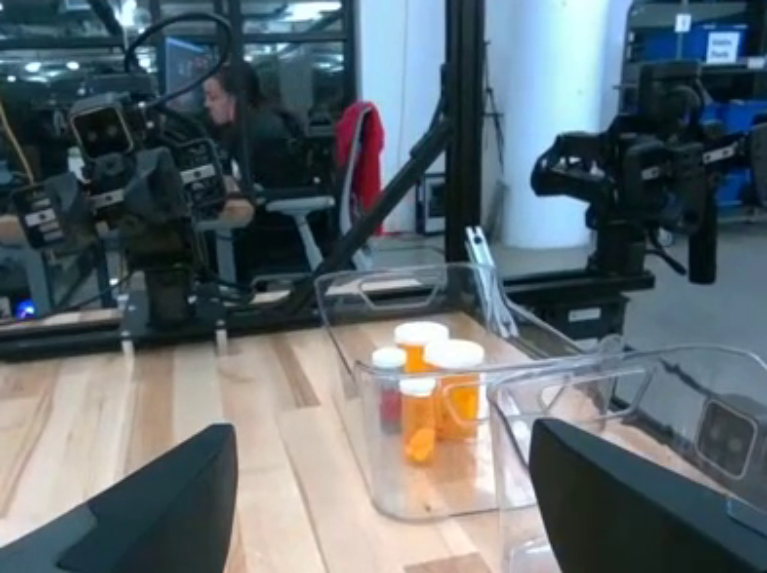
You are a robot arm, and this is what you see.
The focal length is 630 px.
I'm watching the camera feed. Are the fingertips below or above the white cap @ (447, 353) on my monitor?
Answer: The fingertips appear below the white cap @ (447, 353) in the photo.
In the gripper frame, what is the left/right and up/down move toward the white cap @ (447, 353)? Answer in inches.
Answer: It's 3.3 in right and 4.6 in down in the gripper's frame.
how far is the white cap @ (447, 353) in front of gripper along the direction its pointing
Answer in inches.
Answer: Close to 13.8 in.
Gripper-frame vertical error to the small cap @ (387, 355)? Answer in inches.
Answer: In the gripper's frame, the vertical correction needed to align with the small cap @ (387, 355) is 5.0 in down.
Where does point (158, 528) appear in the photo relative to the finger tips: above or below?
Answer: In the photo, point (158, 528) is below the finger tips.
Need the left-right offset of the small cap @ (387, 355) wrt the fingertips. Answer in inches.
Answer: I'd say 1.6 in right.
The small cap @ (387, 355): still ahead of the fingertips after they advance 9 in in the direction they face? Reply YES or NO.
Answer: YES
